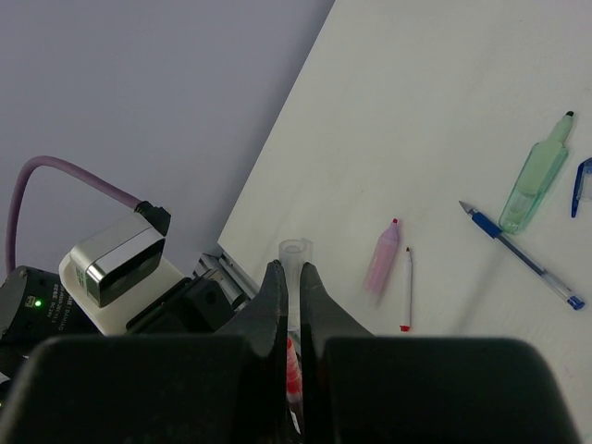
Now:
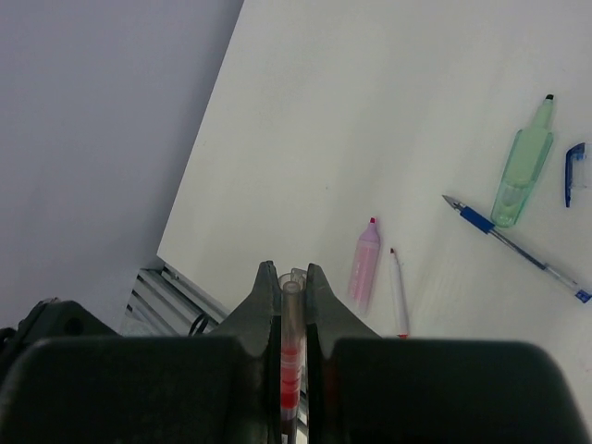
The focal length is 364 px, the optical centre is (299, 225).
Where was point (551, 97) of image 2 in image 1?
[571, 114]
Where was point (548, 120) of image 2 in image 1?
[564, 135]
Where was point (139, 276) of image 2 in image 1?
[201, 259]
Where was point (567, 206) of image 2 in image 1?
[572, 216]
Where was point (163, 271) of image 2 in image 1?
[220, 258]
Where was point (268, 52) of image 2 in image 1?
[332, 72]
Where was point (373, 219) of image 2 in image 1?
[395, 220]
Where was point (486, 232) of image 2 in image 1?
[493, 237]
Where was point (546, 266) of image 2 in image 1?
[544, 272]
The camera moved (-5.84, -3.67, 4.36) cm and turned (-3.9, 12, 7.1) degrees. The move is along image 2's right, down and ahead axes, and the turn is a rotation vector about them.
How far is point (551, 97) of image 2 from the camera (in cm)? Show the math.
In image 1: (571, 114)
Lens distortion: small
Without the rotation = (571, 114) rotated by (3.9, -12, -7.1) degrees = (457, 75)
Shift in x = 457 - 551 = -94 px
Pixels from centre = 457 - 299 = 158 px
Depth = (focal length × move right - pixels from centre × move ahead) / shift = (364 × (-5.84) - 158 × 4.36) / (-94) = (-2125.76 - 688.88) / (-94) = -2814.64 / (-94) = 29.9 cm
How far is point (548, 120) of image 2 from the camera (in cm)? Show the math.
In image 1: (564, 135)
Lens distortion: small
Without the rotation = (564, 135) rotated by (3.9, -12, -7.1) degrees = (453, 95)
Shift in x = 453 - 548 = -95 px
Pixels from centre = 453 - 299 = 154 px
Depth = (focal length × move right - pixels from centre × move ahead) / shift = (364 × (-5.84) - 154 × 4.36) / (-95) = (-2125.76 - 671.44) / (-95) = -2797.2 / (-95) = 29.4 cm
